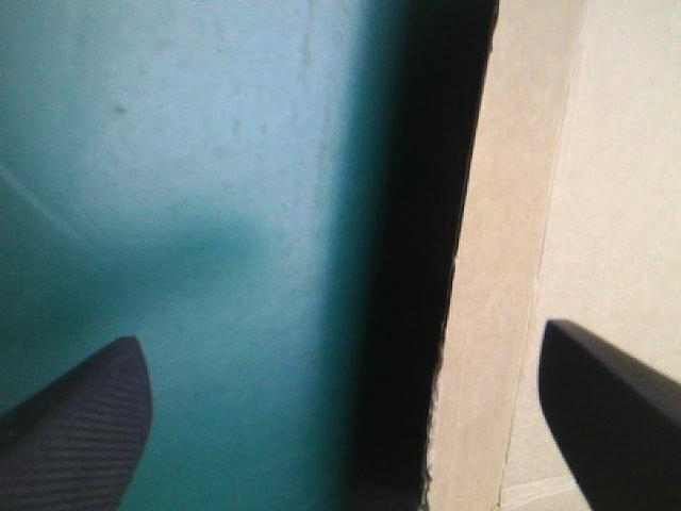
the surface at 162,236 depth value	16.8 cm
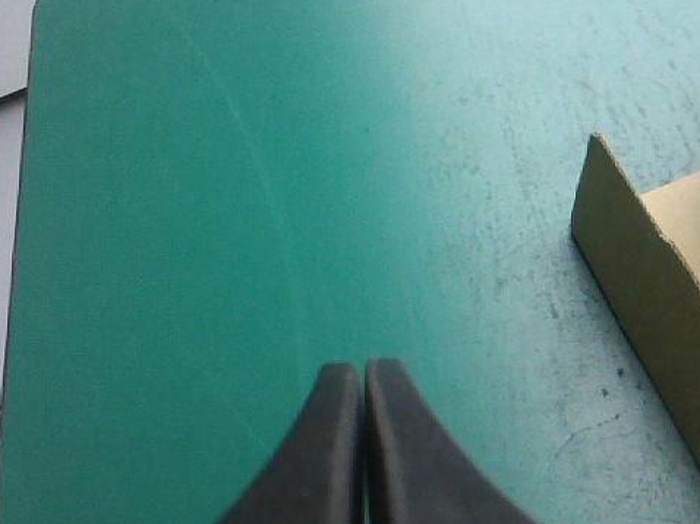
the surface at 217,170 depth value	51.1 cm
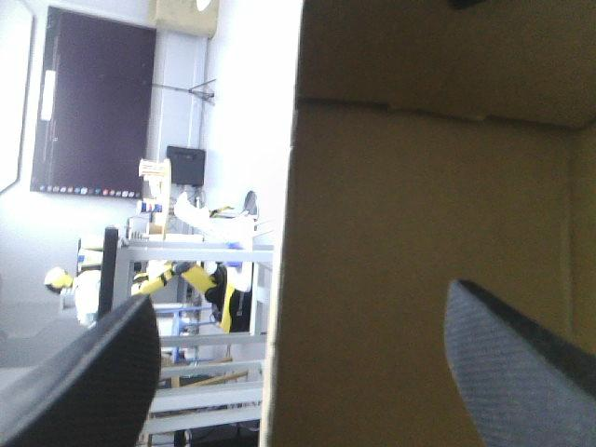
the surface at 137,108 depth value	434.2 cm
